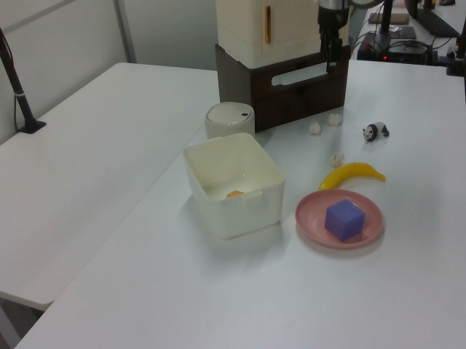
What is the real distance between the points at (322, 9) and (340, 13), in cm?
4.4
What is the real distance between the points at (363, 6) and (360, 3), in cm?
1.2
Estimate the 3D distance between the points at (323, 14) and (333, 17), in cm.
2.6
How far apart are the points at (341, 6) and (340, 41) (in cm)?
8.1
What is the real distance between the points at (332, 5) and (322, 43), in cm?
17.8
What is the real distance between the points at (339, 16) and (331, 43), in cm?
6.6
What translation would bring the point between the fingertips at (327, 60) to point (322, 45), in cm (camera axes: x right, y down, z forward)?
-0.9, -4.6, 1.4
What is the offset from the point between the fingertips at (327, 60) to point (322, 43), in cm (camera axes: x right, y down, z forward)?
-1.0, -4.8, 1.0
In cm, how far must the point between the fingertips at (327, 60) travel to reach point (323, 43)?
5.1
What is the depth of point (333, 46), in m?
1.091
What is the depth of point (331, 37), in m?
1.105
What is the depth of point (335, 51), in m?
1.102
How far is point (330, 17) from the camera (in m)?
1.072
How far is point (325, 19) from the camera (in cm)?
108.1
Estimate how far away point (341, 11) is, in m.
1.064
